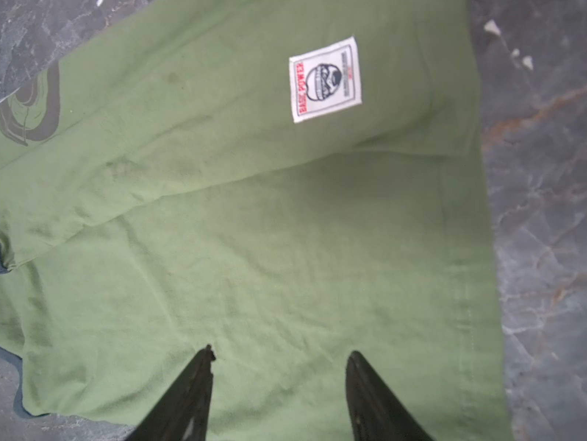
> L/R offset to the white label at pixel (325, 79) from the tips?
3.0 cm right to line up with the white label at pixel (325, 79).
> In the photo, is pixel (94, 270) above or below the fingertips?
Pixel (94, 270) appears above the fingertips in the photo.
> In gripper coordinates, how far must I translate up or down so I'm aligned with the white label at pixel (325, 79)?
The TCP, moving up or down in the gripper's frame to center on the white label at pixel (325, 79), needs to go 9.1 cm up.
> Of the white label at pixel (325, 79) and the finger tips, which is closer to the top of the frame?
The white label at pixel (325, 79) is nearer the top of the frame than the finger tips.
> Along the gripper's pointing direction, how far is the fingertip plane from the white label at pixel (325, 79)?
That'd be 11.4 cm.
